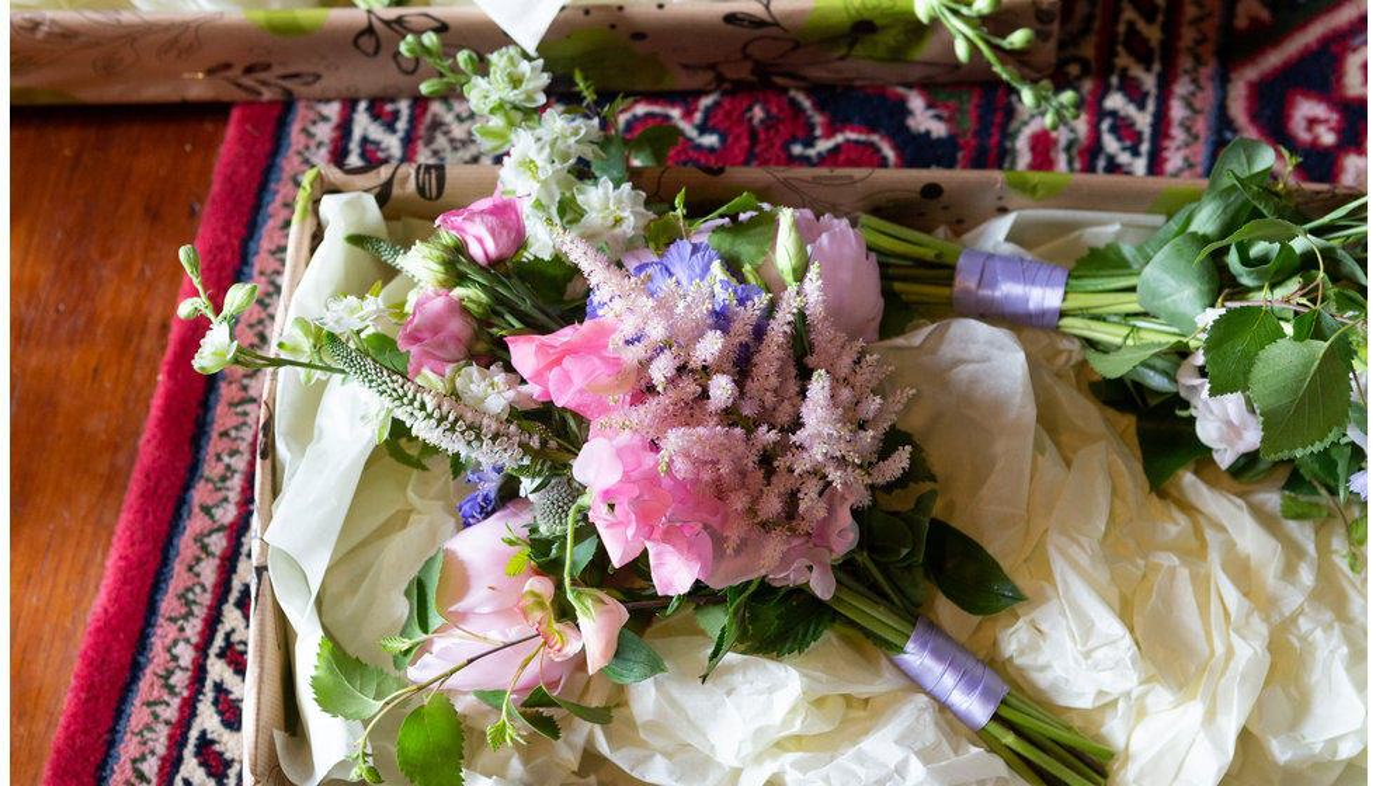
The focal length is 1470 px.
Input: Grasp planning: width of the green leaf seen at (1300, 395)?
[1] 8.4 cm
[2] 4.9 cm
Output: 2
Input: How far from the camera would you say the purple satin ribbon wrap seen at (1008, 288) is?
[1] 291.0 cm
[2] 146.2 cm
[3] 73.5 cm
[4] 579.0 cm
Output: 3
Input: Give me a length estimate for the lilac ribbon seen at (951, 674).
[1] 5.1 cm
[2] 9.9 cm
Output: 1
